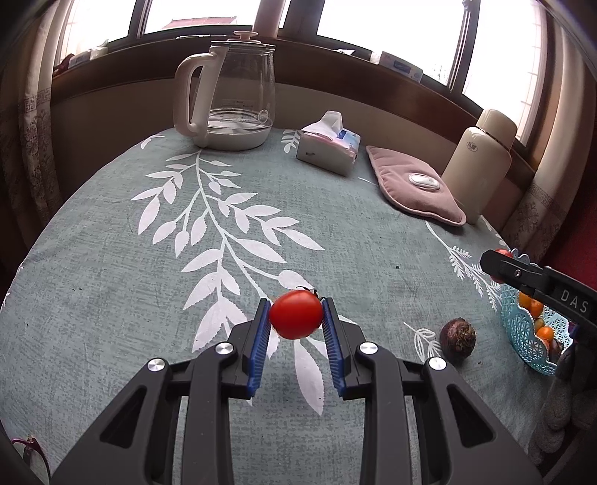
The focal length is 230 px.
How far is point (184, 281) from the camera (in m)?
0.160
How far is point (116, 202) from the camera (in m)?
0.190
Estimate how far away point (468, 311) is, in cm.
20.0
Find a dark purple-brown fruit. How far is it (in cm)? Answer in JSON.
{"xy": [457, 335], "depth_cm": 15.3}
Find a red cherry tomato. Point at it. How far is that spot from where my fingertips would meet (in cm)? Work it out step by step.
Where the fingertips would meet: at (295, 306), depth: about 13.1 cm
Red cherry tomato: at (297, 313), depth: about 10.4 cm
Ahead = object depth - fingertip depth = 10.4 - 13.1 = -2.7 cm
Right of the fingertips: about 0.1 cm
Down from the fingertips: about -0.3 cm
Total distance = sqrt(ahead^2 + right^2 + down^2) = sqrt((-2.7)^2 + 0.1^2 + (-0.3)^2) = 2.7 cm
